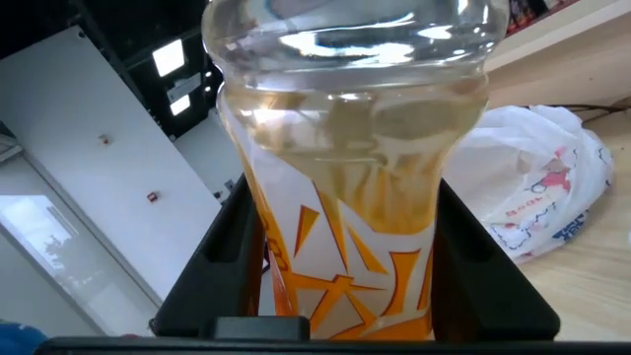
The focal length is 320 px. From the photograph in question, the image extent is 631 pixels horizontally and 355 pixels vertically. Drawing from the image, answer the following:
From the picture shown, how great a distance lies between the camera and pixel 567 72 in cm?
61.1

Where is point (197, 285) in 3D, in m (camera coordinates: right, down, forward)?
(-0.026, 0.024, 0.074)

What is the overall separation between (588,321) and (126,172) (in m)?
3.489

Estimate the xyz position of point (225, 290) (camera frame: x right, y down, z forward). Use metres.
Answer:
(-0.020, 0.025, 0.073)

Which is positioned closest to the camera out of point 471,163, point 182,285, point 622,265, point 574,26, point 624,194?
point 182,285

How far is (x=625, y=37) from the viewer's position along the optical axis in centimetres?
51.4

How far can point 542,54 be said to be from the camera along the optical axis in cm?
62.3

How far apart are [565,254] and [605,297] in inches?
2.81

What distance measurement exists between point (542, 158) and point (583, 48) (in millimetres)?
227

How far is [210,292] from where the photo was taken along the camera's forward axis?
0.072 meters

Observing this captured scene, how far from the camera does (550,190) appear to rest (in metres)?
0.471

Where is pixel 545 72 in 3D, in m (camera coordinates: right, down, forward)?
(0.473, -0.217, 0.642)

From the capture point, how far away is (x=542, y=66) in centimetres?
63.7

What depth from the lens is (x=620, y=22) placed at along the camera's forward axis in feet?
1.659

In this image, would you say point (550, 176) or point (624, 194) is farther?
point (550, 176)

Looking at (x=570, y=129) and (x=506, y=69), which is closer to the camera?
(x=570, y=129)

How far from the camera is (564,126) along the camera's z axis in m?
0.458

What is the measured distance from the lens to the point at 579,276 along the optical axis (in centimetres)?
32.8

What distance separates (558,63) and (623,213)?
38.4cm

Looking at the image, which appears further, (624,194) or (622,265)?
(624,194)

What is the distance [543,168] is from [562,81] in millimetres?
235

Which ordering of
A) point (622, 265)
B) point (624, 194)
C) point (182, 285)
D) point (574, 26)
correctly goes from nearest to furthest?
point (182, 285)
point (622, 265)
point (624, 194)
point (574, 26)

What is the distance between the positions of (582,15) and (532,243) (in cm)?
35.9
